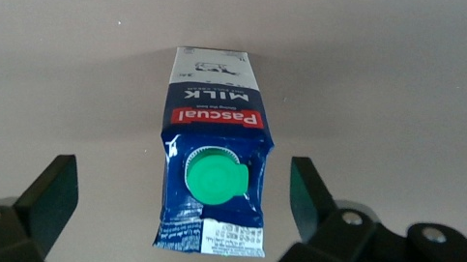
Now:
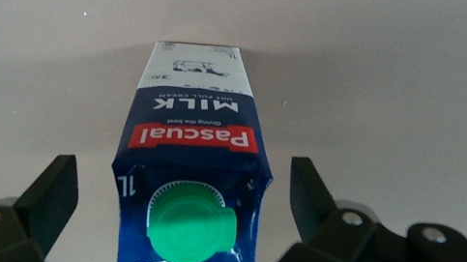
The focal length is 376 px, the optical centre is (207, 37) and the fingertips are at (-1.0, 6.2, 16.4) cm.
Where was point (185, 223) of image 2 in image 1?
[212, 175]
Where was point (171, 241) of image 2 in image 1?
[203, 187]
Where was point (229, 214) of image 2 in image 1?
[243, 168]
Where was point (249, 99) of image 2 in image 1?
[257, 92]
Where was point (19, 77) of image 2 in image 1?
[63, 75]
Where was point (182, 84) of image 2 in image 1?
[204, 80]
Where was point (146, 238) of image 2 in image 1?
[185, 186]
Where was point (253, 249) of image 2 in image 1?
[260, 195]
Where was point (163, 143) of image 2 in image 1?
[196, 121]
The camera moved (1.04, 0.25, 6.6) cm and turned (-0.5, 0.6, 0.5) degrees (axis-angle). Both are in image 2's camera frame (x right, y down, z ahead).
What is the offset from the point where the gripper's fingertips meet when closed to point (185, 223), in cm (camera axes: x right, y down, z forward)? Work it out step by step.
Same point in image 1: (212, 175)
Lens distortion: small
Without the rotation = (212, 175) rotated by (0.5, -0.6, -0.5) degrees = (209, 171)
Disparity in y = 171 - 223 = -52 px
Pixels from centre = 171 - 37 = 134 px
Depth = (focal length × move down - pixels from centre × move ahead) / disparity = (376 × 0.25 - 134 × 6.6) / (-52) = (94 - 884.4) / (-52) = -790.4 / (-52) = 15.2 cm
Right of the camera = (x - centre x) × depth / focal length = (185 - 207) × 15.2 / 376 = -0.9 cm
Down from the camera = (y - centre y) × depth / focal length = (223 - 37) × 15.2 / 376 = 7.5 cm
From the fingertips = (right, down, depth) - fingertips = (-0.9, 7.5, 15.2) - (-1.0, 6.2, 16.4) = (0.1, 1.3, -1.2) cm
If I closed now, would that point be between the fingertips? maybe
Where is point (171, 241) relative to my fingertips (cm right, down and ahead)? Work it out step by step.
Same point in image 1: (203, 187)
Lens distortion: small
Without the rotation = (203, 187) rotated by (0.5, -0.6, -0.5) degrees = (200, 183)
Disparity in y = 183 - 241 = -58 px
Pixels from centre = 183 - 37 = 146 px
Depth = (focal length × move down - pixels from centre × move ahead) / disparity = (376 × 0.25 - 146 × 6.6) / (-58) = (94 - 963.6) / (-58) = -869.6 / (-58) = 15.0 cm
Right of the camera = (x - centre x) × depth / focal length = (171 - 207) × 15.0 / 376 = -1.4 cm
Down from the camera = (y - centre y) × depth / focal length = (241 - 37) × 15.0 / 376 = 8.1 cm
From the fingertips = (right, down, depth) - fingertips = (-1.4, 8.1, 15.0) - (-1.0, 6.2, 16.4) = (-0.4, 1.9, -1.4) cm
If I closed now, would that point be between the fingertips? no
